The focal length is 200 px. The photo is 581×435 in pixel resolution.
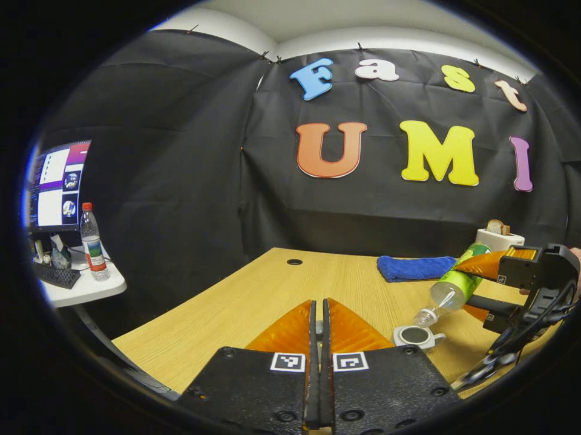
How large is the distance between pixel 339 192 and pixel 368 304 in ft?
1.674

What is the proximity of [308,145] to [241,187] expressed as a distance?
38.9 cm

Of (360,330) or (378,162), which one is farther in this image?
(378,162)

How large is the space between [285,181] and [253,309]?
0.630 m

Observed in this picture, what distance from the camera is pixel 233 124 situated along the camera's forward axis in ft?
2.726

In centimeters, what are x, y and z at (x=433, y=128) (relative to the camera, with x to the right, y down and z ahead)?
(56.6, -43.0, 55.3)

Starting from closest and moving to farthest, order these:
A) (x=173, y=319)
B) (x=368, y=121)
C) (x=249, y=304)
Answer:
(x=173, y=319), (x=249, y=304), (x=368, y=121)

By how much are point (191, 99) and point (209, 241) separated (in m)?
0.751

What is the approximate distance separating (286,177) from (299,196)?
4.54 inches

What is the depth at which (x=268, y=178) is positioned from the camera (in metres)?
0.867

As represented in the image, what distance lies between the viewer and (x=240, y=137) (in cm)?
87.4

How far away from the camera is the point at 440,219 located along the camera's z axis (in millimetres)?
566

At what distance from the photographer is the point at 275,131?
0.858 meters

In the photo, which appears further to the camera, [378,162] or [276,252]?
[276,252]

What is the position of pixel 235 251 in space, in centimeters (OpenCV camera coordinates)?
(-27.1, 18.1, 89.9)

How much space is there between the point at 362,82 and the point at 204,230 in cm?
109.4

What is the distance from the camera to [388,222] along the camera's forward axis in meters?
0.663

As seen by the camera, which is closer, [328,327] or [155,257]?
[328,327]

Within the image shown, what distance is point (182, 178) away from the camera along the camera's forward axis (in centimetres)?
69.3

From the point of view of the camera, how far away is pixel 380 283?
1.520 feet

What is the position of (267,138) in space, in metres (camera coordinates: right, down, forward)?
(-0.123, -0.431, 0.863)

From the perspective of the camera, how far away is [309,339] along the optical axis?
0.087 m

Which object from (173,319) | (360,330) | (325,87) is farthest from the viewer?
(325,87)
